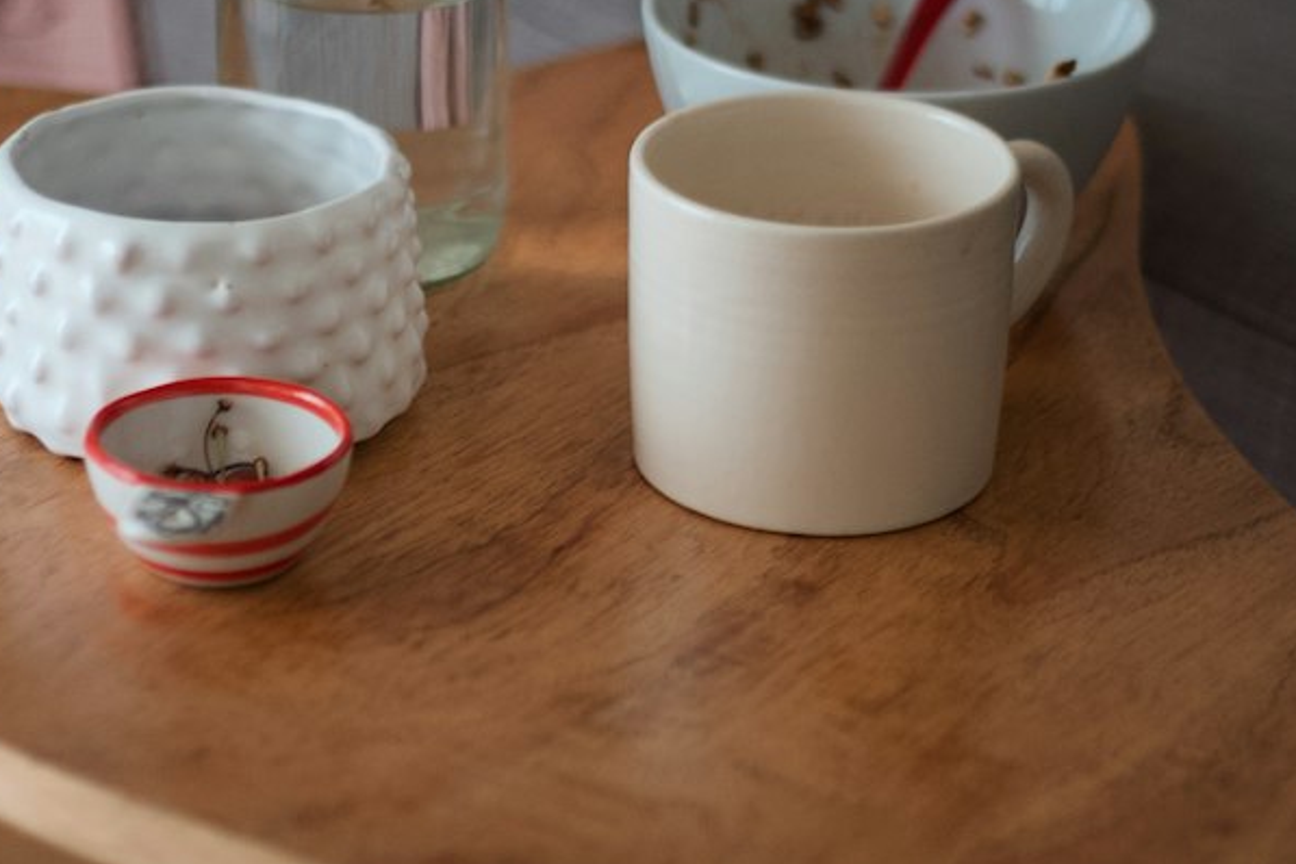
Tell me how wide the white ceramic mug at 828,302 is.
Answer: Around 0.3 ft, I'd say.
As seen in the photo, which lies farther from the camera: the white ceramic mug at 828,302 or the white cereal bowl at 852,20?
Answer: The white cereal bowl, I'd say.
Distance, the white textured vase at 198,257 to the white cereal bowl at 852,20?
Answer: About 1.1 ft apart.
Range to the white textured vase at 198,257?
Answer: Somewhere near 4.0 ft.
